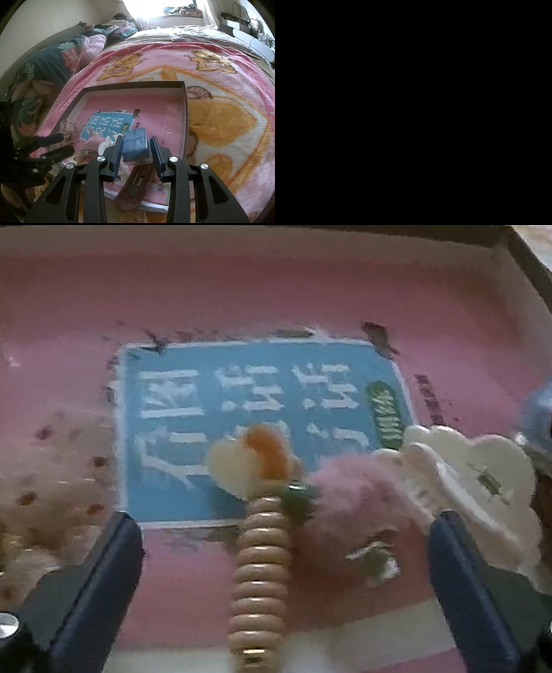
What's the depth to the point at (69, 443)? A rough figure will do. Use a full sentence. The depth of the point at (69, 443) is 0.15 m.
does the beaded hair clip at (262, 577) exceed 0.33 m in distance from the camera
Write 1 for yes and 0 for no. 0
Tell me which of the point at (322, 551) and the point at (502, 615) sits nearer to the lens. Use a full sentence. When the point at (322, 551) and the point at (502, 615) are compared by distance to the camera, the closer is the point at (502, 615).
